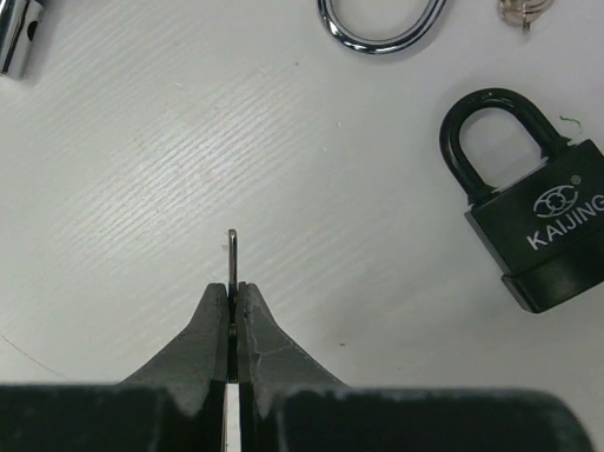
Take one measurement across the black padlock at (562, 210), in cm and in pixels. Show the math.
True span ≈ 6.1 cm
Endpoints: (512, 291), (599, 152)
Span in the image = √((599 - 512)² + (291 - 152)²) = 164 px
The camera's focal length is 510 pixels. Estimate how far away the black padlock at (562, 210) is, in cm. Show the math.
Depth = focal length · true span / span in the image = 510 · 6.1 / 164 = 19.0 cm
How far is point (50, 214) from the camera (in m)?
0.26
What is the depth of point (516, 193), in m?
0.20
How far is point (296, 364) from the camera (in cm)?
8.7
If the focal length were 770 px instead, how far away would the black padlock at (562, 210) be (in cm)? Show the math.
Depth = focal length · true span / span in the image = 770 · 6.1 / 164 = 28.6 cm
